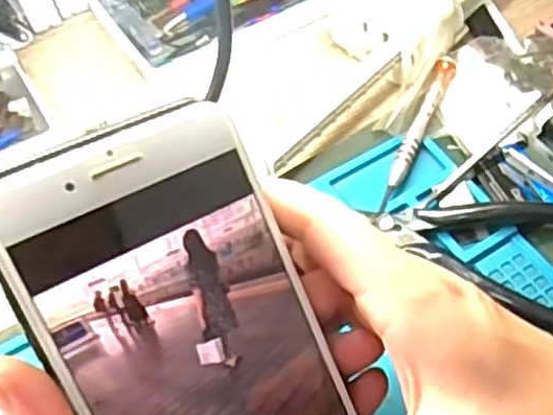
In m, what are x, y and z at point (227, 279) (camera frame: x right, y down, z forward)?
(-0.014, 0.022, 0.231)

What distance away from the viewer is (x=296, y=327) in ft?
0.789

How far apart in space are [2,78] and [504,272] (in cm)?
32.4

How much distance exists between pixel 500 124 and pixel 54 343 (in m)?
0.272

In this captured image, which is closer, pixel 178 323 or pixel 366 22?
pixel 178 323

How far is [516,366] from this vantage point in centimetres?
21.3

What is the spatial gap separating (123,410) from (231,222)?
0.063 m

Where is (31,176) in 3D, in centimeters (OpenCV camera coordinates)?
(-6.5, -0.9, 20.9)

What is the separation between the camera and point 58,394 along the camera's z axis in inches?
8.32

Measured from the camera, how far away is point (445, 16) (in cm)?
40.9

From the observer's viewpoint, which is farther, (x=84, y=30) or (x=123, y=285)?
(x=84, y=30)

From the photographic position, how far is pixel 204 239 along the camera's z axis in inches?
8.96

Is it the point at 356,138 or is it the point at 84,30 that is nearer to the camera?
the point at 356,138

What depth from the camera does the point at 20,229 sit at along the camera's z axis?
0.208 m

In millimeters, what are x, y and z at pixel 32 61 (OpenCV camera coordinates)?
(-149, -92, 482)

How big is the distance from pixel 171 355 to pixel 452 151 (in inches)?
9.01

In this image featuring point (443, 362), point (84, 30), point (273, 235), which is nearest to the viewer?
point (443, 362)

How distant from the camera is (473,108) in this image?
1.332 ft

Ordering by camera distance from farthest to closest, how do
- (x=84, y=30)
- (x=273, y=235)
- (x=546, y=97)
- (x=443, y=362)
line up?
(x=84, y=30) → (x=546, y=97) → (x=273, y=235) → (x=443, y=362)

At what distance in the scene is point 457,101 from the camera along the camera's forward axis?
0.413 metres

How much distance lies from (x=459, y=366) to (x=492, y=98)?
0.766 ft

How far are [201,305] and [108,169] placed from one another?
49mm

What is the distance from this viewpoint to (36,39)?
494 mm
